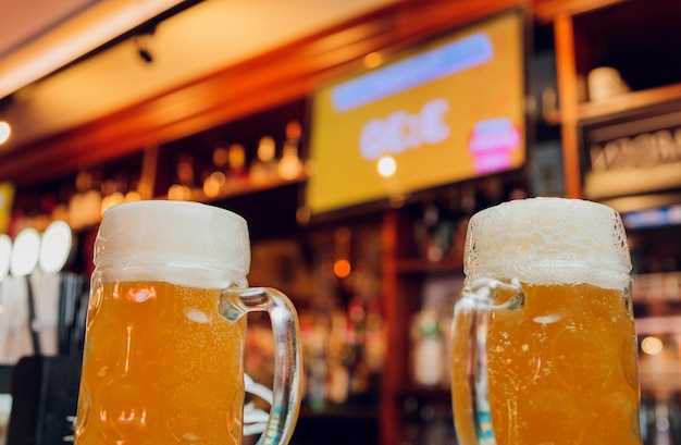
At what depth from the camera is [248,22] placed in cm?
295

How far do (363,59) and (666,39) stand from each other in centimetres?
122

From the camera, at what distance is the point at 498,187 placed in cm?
266

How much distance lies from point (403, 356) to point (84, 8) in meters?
1.74

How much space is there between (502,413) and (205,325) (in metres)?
0.26

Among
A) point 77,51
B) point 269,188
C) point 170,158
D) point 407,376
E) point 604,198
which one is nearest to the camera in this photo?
point 77,51

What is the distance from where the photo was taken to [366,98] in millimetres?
2721

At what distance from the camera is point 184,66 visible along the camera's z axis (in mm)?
3428

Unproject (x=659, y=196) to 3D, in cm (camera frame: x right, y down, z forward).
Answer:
(108, -9, 211)

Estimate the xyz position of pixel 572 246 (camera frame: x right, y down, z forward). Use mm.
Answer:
(192, 20, 520)

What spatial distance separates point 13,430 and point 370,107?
2148 mm

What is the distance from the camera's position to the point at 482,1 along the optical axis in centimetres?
248

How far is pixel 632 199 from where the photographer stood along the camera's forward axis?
2.15m

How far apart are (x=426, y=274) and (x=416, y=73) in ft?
2.87

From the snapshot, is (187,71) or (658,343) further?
(187,71)

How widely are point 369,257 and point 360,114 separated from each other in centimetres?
100

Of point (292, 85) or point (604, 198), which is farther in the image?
point (292, 85)

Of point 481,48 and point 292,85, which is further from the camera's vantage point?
point 292,85

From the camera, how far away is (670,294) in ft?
7.73

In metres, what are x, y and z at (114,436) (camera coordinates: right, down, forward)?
(-0.19, 0.18, 0.52)

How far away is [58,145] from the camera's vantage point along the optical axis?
172 inches

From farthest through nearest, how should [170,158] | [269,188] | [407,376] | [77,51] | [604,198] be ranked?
[170,158] → [269,188] → [407,376] → [604,198] → [77,51]

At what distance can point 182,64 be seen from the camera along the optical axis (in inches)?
134
